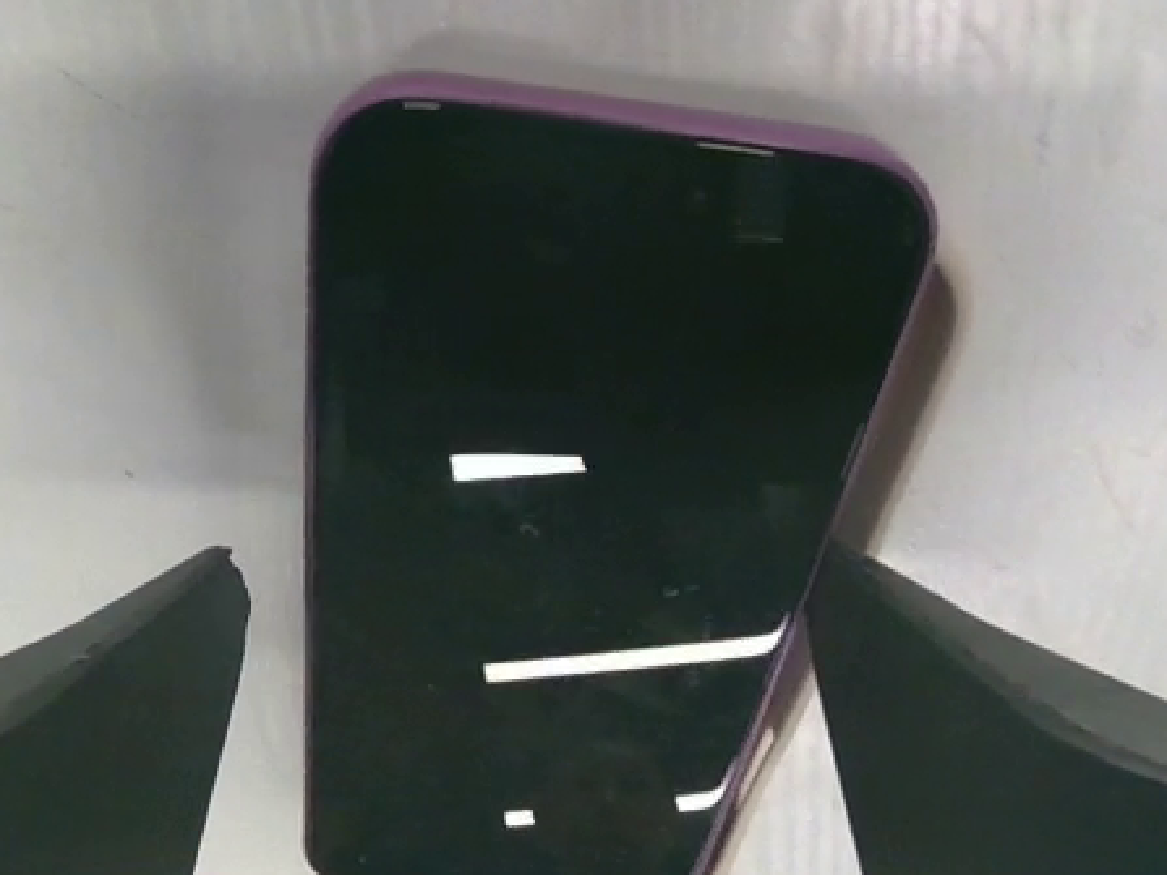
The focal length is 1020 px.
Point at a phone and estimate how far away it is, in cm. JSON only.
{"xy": [612, 322], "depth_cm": 12.5}
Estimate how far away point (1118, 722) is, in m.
0.082
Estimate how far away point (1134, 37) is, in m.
0.123
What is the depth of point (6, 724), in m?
0.084
